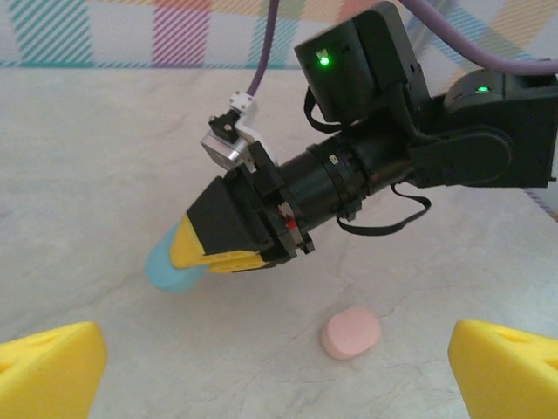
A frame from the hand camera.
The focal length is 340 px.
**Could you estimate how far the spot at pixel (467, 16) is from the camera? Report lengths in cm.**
71.7 cm

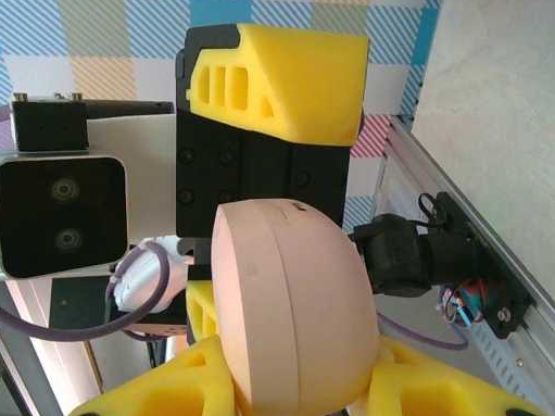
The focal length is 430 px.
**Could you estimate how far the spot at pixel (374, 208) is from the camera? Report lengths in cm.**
83.1 cm

